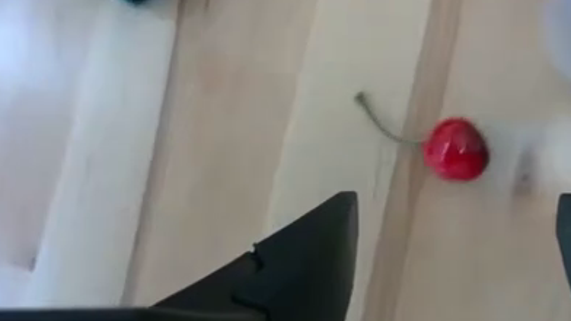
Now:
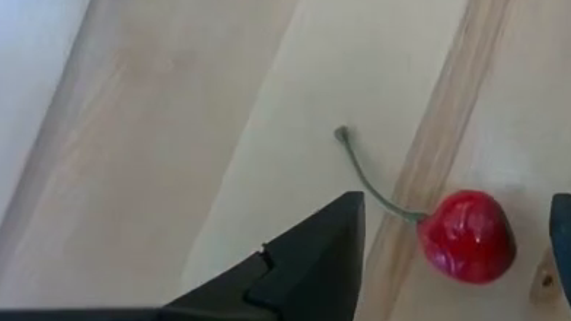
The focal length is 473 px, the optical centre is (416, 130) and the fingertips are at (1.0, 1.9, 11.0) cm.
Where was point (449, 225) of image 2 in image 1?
[440, 144]
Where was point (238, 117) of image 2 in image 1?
[286, 100]
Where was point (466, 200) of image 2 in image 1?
[450, 126]
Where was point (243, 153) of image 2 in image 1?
[294, 124]
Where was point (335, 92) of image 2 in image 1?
[350, 69]
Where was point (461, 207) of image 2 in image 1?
[446, 131]
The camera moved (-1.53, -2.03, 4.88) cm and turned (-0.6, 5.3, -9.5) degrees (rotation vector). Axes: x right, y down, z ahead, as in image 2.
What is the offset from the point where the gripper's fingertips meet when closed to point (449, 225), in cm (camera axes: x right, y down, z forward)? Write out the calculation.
Same point in image 1: (440, 144)
Lens distortion: small
With the camera's turn undone = (440, 144) rotated by (0.6, -5.3, 9.5) degrees = (394, 139)
Shift in y = 139 - 225 = -86 px
Pixels from centre = 139 - 130 = 9 px
Depth = (focal length × move down - pixels from centre × move ahead) / shift = (473 × (-2.03) - 9 × 4.88) / (-86) = (-960.19 - 43.92) / (-86) = -1004.11 / (-86) = 11.7 cm
Right of the camera = (x - centre x) × depth / focal length = (449 - 416) × 11.7 / 473 = 0.8 cm
Down from the camera = (y - centre y) × depth / focal length = (225 - 130) × 11.7 / 473 = 2.3 cm
From the fingertips = (right, down, depth) - fingertips = (0.8, 2.3, 11.7) - (1.0, 1.9, 11.0) = (-0.2, 0.4, 0.7) cm
Between the fingers? yes
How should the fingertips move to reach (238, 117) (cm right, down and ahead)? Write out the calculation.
Same point in image 1: (286, 100)
Lens distortion: small
With the camera's turn undone = (286, 100) rotated by (0.6, -5.3, 9.5) degrees = (245, 69)
Shift in y = 69 - 117 = -48 px
Pixels from centre = 69 - 130 = -61 px
Depth = (focal length × move down - pixels from centre × move ahead) / shift = (473 × (-2.03) - (-61) × 4.88) / (-48) = (-960.19 - (-297.68)) / (-48) = -662.51 / (-48) = 13.8 cm
Right of the camera = (x - centre x) × depth / focal length = (238 - 416) × 13.8 / 473 = -5.2 cm
Down from the camera = (y - centre y) × depth / focal length = (117 - 130) × 13.8 / 473 = -0.4 cm
From the fingertips = (right, down, depth) - fingertips = (-5.2, -0.4, 13.8) - (1.0, 1.9, 11.0) = (-6.2, -2.3, 2.8) cm
Between the fingers? no
